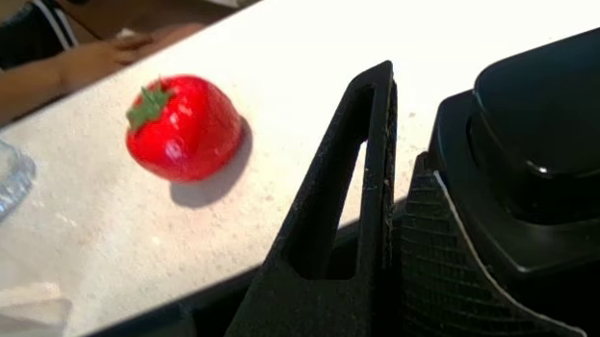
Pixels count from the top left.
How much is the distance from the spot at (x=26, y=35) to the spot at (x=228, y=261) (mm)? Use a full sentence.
From the spot at (x=26, y=35) to the spot at (x=228, y=261) it is 1029 millimeters.
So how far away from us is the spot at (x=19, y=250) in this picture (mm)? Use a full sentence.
The spot at (x=19, y=250) is at a depth of 600 millimeters.
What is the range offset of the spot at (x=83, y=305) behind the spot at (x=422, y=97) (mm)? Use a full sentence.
How much farther the spot at (x=83, y=305) is than the spot at (x=422, y=97) from the camera: 117 millimeters.
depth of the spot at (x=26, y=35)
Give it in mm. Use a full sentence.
From the viewpoint of this photo, the spot at (x=26, y=35) is 1294 millimeters away.
